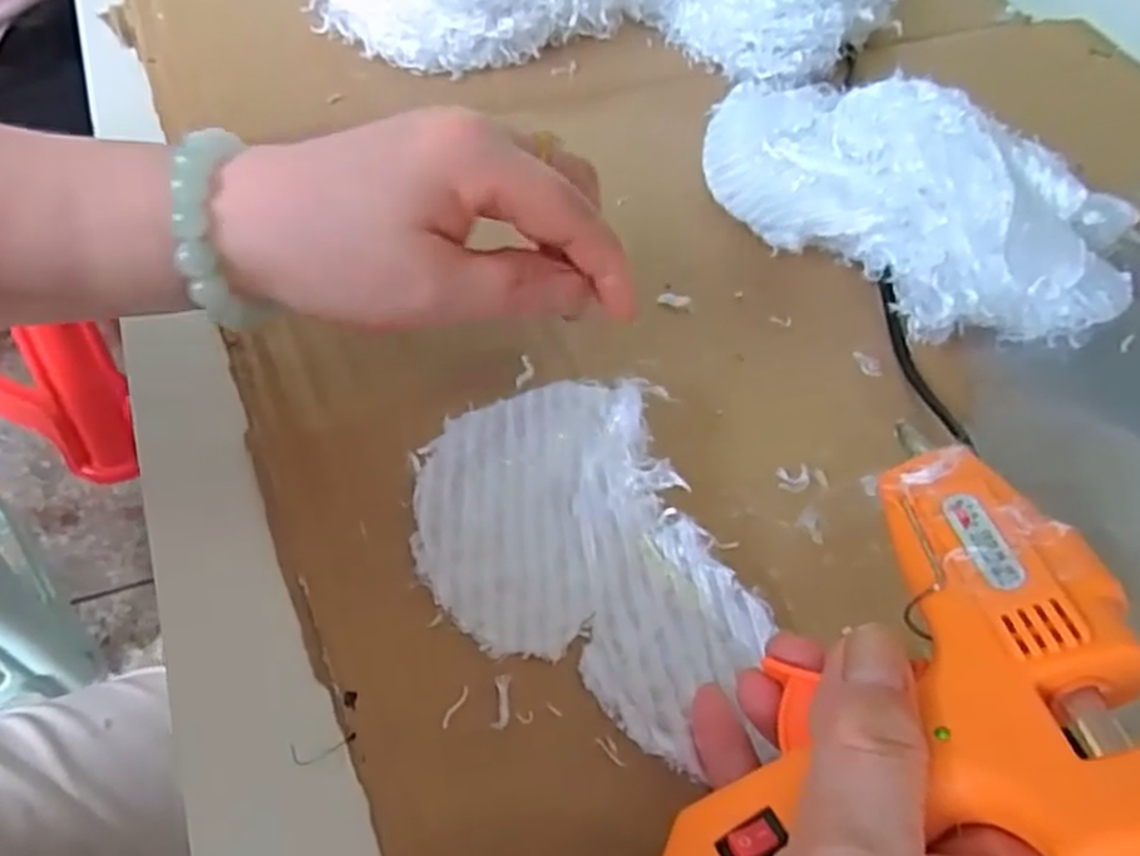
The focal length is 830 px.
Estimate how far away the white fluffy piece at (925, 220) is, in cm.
34.8
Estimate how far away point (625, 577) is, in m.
0.25
